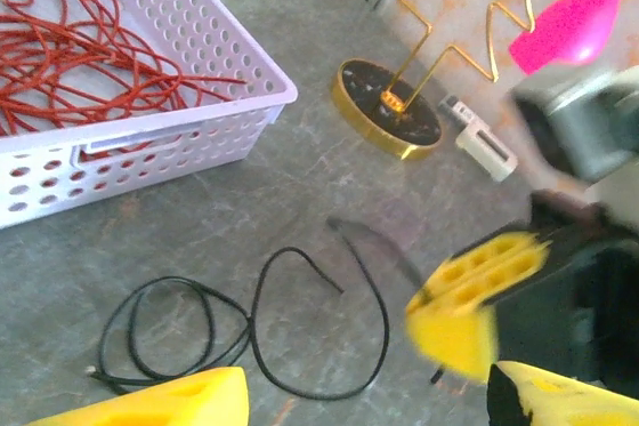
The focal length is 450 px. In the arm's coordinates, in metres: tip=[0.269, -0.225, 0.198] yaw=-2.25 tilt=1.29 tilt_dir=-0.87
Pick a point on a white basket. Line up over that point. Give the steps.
White basket: at (47, 174)
Where the gripper would land: below the image
Gap right in the image ≈ -0.110 m
Gap up in the image ≈ 0.138 m
Image right, in the arm's axes = (cos(yaw), sin(yaw)) = (cos(-2.25), sin(-2.25)) = (-0.628, -0.778)
Image up, in the arm's axes = (-sin(yaw), cos(yaw)) = (0.778, -0.628)
Move = gap right * image right + gap up * image up = -0.110 * (-0.628, -0.778) + 0.138 * (0.778, -0.628) = (0.176, -0.001) m
Target = tip + move = (0.269, -0.225) + (0.176, -0.001) = (0.445, -0.226) m
Length of the move = sqrt(0.176^2 + (-0.001)^2) = 0.176 m
Lined up already (within 0.02 m)? 0.176 >= 0.02, so no
